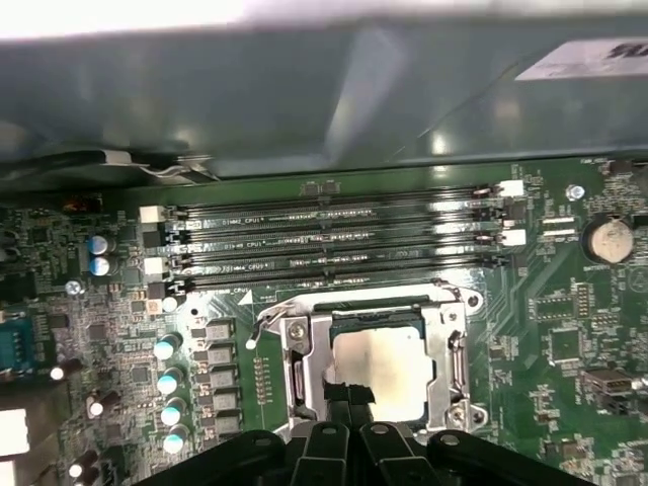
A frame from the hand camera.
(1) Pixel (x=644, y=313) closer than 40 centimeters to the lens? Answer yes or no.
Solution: Yes
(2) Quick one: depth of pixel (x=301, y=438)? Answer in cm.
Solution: 11.1 centimeters
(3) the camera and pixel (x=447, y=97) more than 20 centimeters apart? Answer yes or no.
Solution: No
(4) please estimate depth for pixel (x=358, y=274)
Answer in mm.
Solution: 183 millimeters
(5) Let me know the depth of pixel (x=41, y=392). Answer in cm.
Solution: 16.2 centimeters
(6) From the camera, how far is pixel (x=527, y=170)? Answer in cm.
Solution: 18.7 centimeters
